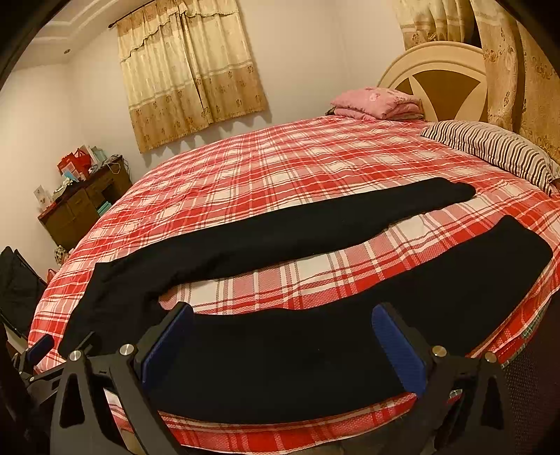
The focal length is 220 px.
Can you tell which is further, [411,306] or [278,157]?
[278,157]

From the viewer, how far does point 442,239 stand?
0.240 metres

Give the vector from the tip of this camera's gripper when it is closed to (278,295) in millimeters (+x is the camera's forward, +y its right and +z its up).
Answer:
(115, -5, -30)

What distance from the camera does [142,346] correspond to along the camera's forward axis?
6.9cm

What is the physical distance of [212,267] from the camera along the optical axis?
11.52 inches

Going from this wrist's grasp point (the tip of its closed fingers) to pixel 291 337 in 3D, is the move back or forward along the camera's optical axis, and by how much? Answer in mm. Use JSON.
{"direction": "forward", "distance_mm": 65}

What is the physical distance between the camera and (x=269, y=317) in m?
0.218

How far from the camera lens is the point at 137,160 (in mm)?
1818

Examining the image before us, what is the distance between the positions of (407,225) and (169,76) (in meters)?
2.253

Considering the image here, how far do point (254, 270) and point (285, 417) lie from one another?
0.189 m

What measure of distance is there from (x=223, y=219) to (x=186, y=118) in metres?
1.898

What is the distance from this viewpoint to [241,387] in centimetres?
15.8

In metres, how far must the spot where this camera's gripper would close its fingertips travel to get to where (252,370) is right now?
0.100

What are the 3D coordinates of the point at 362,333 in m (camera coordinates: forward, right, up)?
(0.179, 0.077, -0.090)

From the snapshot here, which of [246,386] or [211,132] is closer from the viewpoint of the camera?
[246,386]

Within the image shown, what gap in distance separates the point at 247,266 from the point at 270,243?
0.045 m

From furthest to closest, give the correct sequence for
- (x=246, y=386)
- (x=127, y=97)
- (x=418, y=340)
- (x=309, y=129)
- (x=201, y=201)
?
(x=127, y=97), (x=309, y=129), (x=201, y=201), (x=246, y=386), (x=418, y=340)

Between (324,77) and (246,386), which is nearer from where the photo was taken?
(246,386)

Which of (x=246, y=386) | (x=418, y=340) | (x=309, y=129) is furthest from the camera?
(x=309, y=129)

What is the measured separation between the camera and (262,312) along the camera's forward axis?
225 millimetres

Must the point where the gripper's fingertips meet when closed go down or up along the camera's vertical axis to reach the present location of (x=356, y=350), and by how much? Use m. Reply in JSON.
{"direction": "down", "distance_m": 0.065}

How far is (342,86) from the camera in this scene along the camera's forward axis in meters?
1.828

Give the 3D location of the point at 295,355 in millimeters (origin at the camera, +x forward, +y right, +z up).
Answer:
(178, 13, -108)

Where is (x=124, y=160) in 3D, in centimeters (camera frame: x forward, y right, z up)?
(178.3, -172.4, 84.9)

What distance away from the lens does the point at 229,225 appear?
361 millimetres

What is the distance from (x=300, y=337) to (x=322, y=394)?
0.063 metres

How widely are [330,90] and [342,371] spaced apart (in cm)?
242.3
